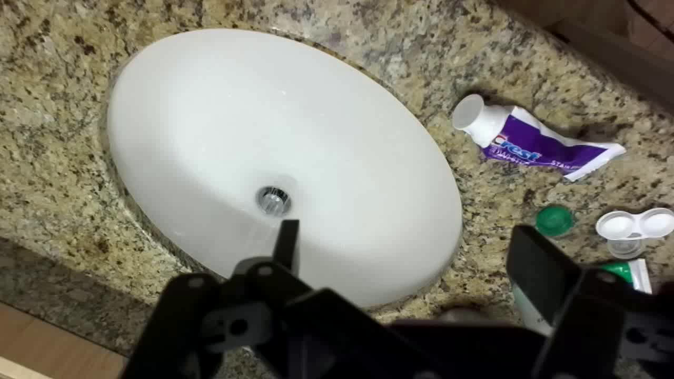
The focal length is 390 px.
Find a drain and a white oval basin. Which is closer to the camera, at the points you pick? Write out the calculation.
Drain: pixel (272, 196), depth ~ 44.0 cm
White oval basin: pixel (244, 113), depth ~ 38.5 cm
Comparison: 38.5 < 44.0
Closer to the camera: white oval basin
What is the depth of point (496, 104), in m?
0.322
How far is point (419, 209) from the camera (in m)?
0.402
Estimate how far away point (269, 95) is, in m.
0.364
